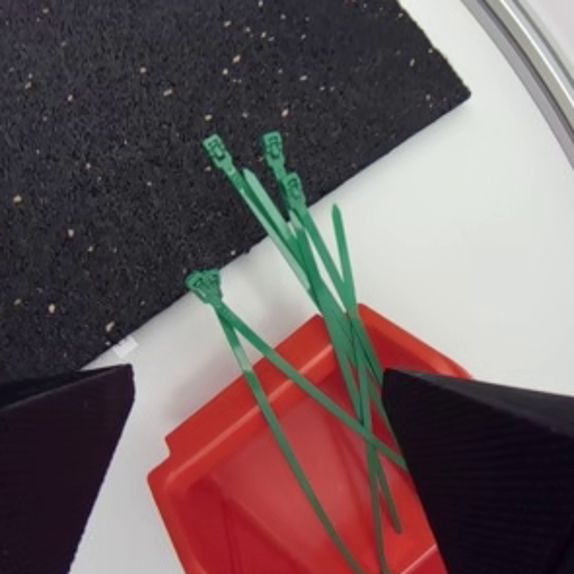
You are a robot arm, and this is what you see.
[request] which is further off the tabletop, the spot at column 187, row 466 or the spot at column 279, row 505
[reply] the spot at column 187, row 466
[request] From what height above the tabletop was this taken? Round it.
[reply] 27 centimetres
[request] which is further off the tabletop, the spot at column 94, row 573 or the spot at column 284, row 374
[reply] the spot at column 284, row 374
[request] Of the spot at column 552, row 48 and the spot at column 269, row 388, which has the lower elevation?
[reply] the spot at column 552, row 48
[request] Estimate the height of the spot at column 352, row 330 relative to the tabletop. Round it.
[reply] 7 centimetres
